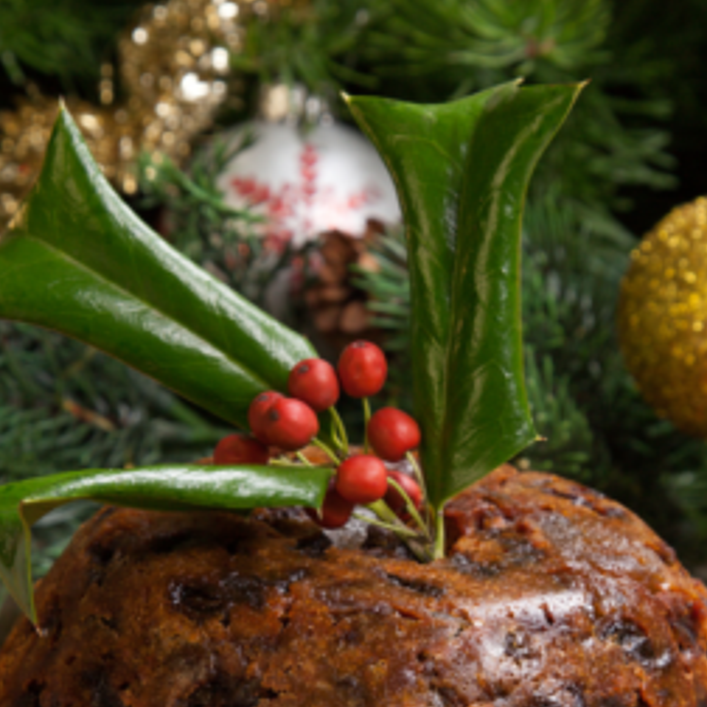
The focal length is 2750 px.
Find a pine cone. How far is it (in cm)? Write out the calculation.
Pixel: (340, 287)
Endpoints: (329, 352), (346, 234)
Apparent size = √((346 - 329)² + (352 - 234)²) = 119 px
Physical size ≈ 2.5 cm
Distance from the camera = focal length · physical size / apparent size = 2750 · 2.5 / 119 = 57.8 cm
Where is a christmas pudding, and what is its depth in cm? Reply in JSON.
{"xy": [349, 660], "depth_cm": 41.0}
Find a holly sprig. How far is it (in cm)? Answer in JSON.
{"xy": [265, 354], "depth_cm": 42.8}
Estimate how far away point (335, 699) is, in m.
0.409
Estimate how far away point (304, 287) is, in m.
0.581
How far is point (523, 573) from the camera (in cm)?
42.4
